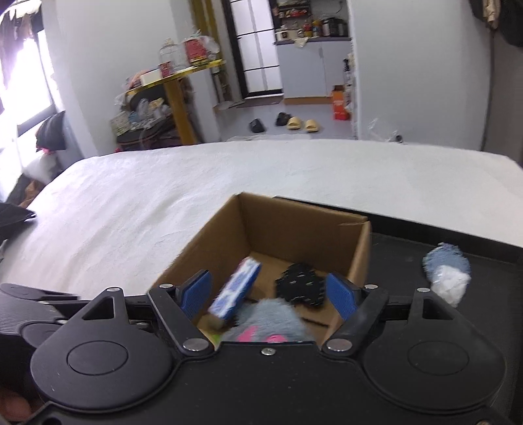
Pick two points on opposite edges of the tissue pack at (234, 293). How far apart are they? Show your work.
Physical size ≈ 2.4 cm
Edges: (223, 286), (243, 299)
Apparent size = √((243 − 223)² + (299 − 286)²) = 24 px
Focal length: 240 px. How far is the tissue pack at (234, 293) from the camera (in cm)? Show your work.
Depth = focal length × physical size / apparent size = 240 × 2.4 / 24 = 24.0 cm
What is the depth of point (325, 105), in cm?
232.7
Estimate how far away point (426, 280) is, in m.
0.248
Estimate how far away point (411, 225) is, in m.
0.288
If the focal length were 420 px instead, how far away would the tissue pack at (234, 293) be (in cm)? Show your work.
Depth = focal length × physical size / apparent size = 420 × 2.4 / 24 = 42.0 cm
